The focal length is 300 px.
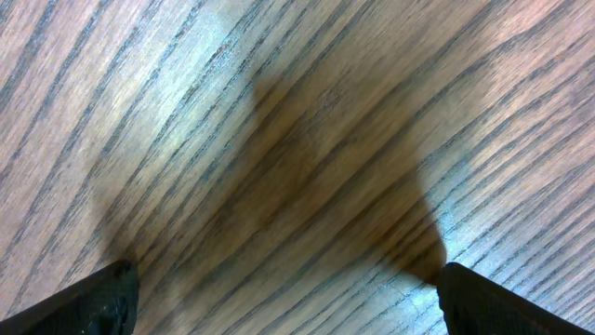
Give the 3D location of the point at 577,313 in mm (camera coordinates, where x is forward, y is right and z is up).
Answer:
(104, 98, -51)

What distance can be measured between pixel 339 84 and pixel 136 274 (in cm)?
8.4

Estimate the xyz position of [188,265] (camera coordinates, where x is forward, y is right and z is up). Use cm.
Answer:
(9.7, -3.4, -3.2)

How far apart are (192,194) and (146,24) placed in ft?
0.156

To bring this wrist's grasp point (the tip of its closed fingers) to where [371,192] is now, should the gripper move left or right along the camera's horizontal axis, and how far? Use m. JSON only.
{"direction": "right", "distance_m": 0.023}

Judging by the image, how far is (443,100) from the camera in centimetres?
8.4

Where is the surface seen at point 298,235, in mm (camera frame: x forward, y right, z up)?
(94, 1, -22)

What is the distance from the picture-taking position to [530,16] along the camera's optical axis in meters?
0.079

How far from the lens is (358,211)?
0.092 metres

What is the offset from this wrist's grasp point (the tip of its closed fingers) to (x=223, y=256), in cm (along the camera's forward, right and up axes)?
(0.1, -2.3, 0.6)

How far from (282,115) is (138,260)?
0.213 feet

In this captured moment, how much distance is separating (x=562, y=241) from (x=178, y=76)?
128 mm

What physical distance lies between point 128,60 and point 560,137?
124mm

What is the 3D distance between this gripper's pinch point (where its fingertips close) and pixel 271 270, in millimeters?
8

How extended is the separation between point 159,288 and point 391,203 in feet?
0.263

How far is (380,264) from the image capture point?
9.8 centimetres

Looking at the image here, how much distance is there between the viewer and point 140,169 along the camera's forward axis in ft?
0.289

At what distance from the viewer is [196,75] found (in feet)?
0.267

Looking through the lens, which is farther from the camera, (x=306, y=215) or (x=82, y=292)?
(x=306, y=215)

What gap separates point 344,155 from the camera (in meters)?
0.088

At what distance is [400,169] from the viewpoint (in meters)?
0.089

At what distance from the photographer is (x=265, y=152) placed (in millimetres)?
87
